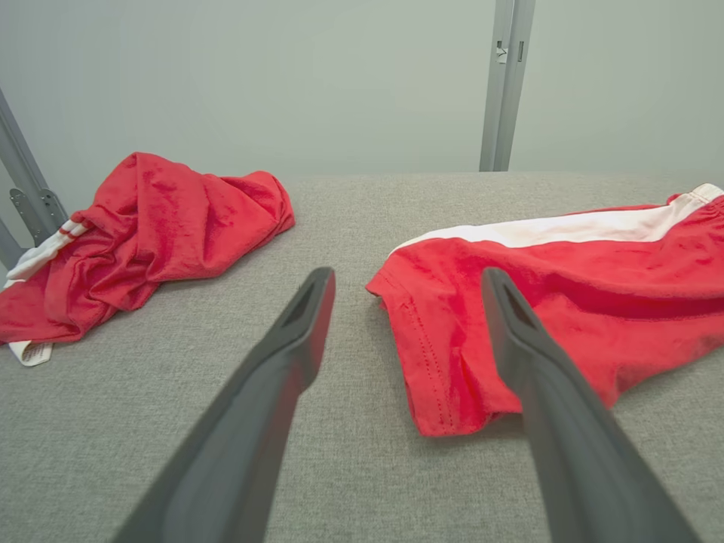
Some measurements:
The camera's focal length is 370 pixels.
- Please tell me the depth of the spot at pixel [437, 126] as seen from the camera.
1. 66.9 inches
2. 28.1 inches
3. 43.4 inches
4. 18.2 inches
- 2
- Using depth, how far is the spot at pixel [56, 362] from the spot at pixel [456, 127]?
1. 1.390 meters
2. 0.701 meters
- 2
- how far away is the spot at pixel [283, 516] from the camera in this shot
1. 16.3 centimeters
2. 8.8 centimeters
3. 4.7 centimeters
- 1
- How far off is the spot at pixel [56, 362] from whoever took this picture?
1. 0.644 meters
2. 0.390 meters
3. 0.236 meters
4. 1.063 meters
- 3
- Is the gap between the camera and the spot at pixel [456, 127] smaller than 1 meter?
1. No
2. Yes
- 2
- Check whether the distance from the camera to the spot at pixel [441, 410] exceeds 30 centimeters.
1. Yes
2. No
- 2
